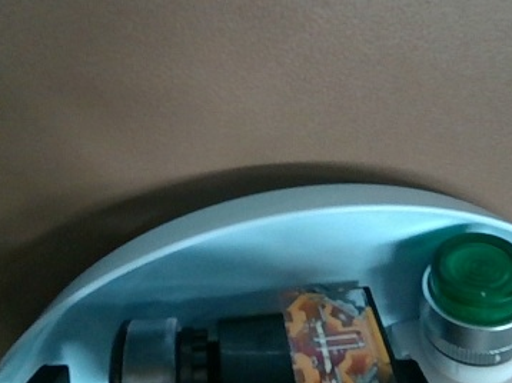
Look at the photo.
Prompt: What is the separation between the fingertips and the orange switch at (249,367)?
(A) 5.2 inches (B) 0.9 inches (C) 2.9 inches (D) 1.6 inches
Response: D

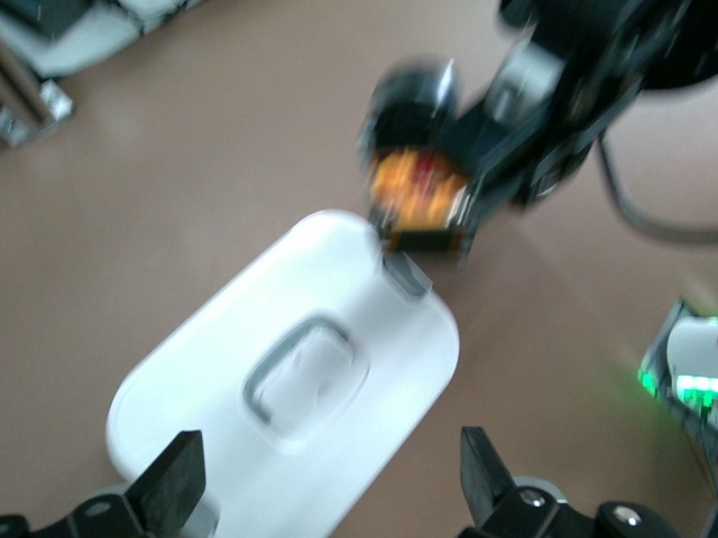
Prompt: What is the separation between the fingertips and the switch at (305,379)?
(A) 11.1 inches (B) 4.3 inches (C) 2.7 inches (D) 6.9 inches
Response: A

